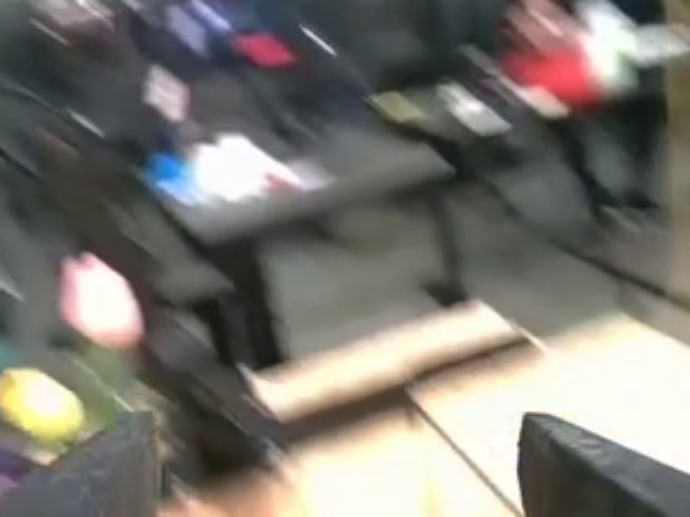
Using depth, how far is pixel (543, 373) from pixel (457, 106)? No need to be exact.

2.1 m

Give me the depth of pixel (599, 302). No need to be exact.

2.9 m

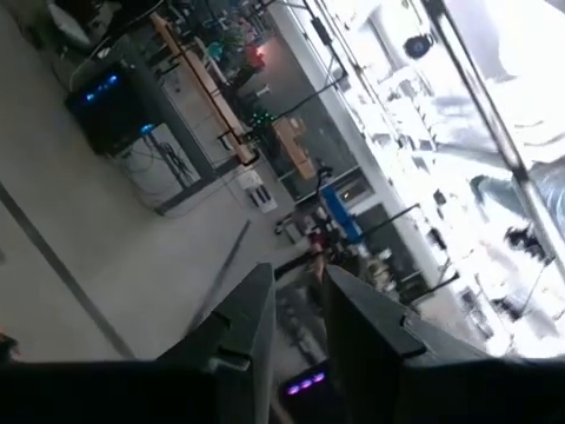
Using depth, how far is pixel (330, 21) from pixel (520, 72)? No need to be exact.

2.2 m

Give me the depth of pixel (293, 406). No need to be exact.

3.2 m

